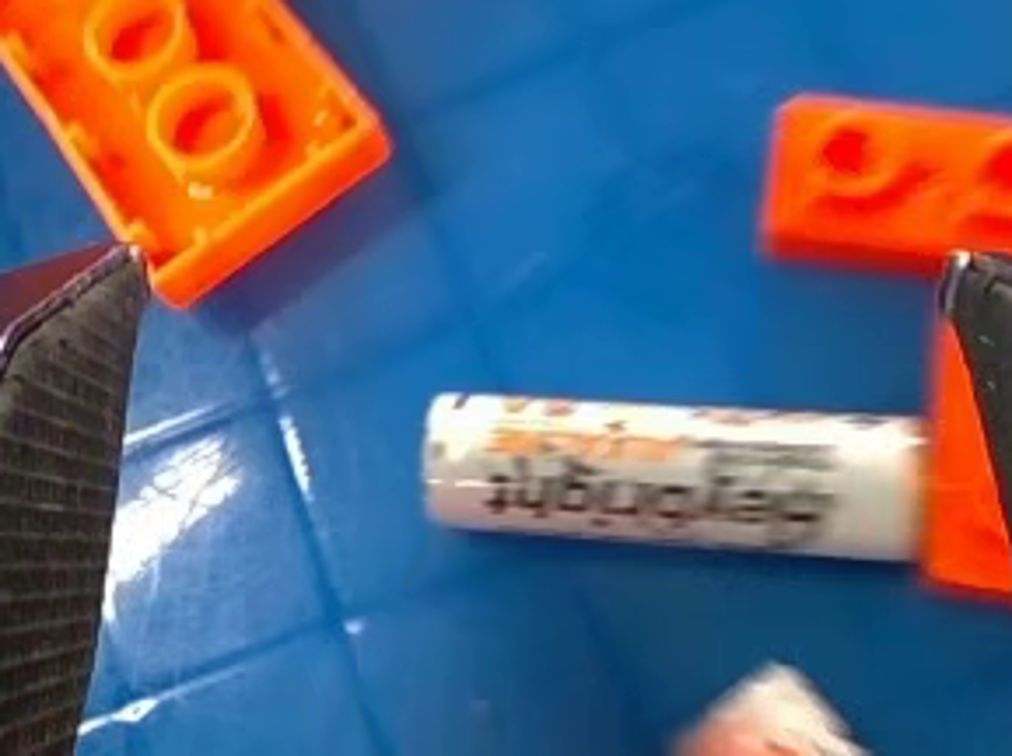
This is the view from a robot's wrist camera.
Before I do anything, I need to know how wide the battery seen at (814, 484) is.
0.6 in
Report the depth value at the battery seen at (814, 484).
5.5 in
